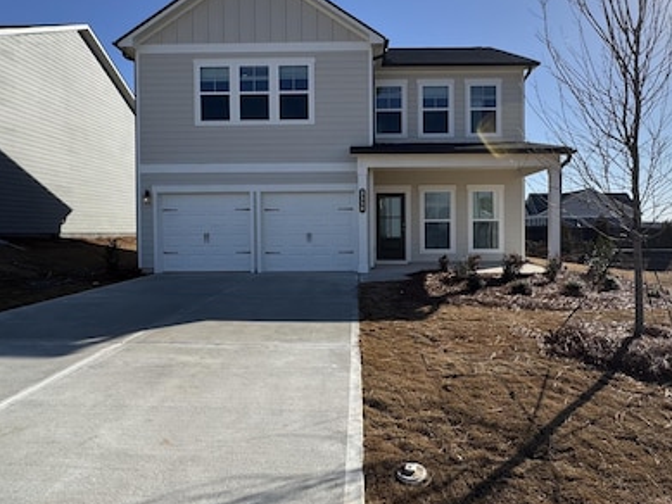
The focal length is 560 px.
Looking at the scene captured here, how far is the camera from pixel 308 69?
1419cm

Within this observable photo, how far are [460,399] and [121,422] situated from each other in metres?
2.78

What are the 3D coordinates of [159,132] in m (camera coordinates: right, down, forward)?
(-4.50, -3.09, 14.41)

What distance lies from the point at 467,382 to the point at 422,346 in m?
1.47

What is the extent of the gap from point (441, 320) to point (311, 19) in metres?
9.40

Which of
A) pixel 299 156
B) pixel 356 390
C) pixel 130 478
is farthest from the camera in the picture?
pixel 299 156

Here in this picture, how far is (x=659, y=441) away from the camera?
3.93m

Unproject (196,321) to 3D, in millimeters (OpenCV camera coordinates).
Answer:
(-2037, 1017, 8277)

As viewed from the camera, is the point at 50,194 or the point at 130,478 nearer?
the point at 130,478

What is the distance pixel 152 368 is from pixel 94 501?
269 centimetres

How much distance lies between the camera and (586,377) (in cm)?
535

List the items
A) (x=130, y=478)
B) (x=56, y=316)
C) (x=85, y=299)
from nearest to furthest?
(x=130, y=478), (x=56, y=316), (x=85, y=299)

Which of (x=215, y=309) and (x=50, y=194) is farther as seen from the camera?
(x=50, y=194)

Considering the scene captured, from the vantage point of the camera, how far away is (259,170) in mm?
14279

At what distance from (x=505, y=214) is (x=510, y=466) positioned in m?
12.9

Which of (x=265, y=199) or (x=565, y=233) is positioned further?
(x=565, y=233)

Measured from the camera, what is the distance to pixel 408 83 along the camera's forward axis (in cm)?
1584

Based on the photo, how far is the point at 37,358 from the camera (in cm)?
630

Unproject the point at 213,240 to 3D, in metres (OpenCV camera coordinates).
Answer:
(-3.15, -0.30, 14.56)

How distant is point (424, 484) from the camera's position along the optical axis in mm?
3404

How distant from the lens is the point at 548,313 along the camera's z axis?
8.49 metres

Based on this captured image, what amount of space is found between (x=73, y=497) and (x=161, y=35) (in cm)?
1329

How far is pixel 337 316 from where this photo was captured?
8.64 m
